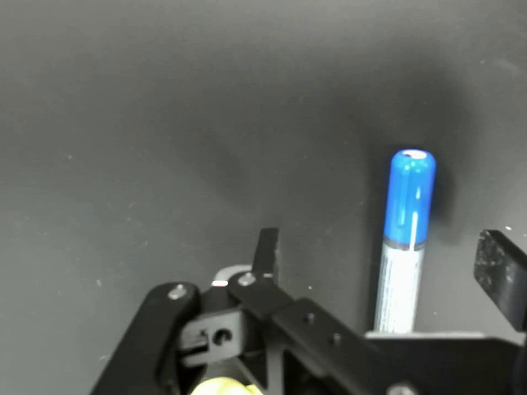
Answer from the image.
Prompt: At what distance from the camera does the blue cap appear?
Response: 15.8 cm

Prompt: Can you estimate how wide the blue cap actually is?
Response: 1.7 cm

Prompt: Determine the length of the blue cap.
Response: 3.9 cm

